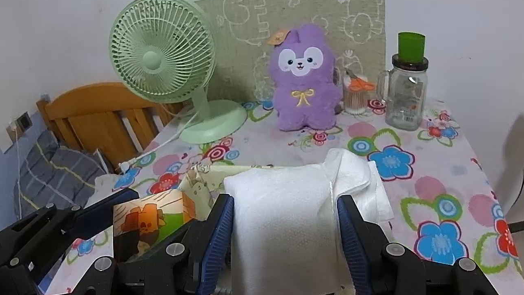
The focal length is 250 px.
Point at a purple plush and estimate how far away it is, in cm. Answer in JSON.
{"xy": [305, 86], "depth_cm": 47.9}
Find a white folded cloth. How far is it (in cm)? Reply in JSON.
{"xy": [287, 225], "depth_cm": 10.9}
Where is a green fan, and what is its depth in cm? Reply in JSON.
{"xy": [164, 53], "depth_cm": 37.2}
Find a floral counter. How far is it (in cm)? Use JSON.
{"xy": [430, 184], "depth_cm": 34.4}
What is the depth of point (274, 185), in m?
0.119
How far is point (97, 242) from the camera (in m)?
0.318
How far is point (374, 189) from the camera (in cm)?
12.7
